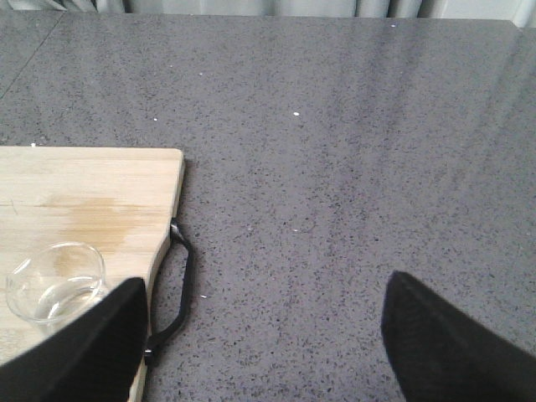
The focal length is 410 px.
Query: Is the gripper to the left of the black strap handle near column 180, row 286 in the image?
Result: No
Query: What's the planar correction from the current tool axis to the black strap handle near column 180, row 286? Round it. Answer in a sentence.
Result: Go 7 centimeters left and 10 centimeters down.
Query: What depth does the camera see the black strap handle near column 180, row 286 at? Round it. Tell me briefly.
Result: 30 centimeters or so.
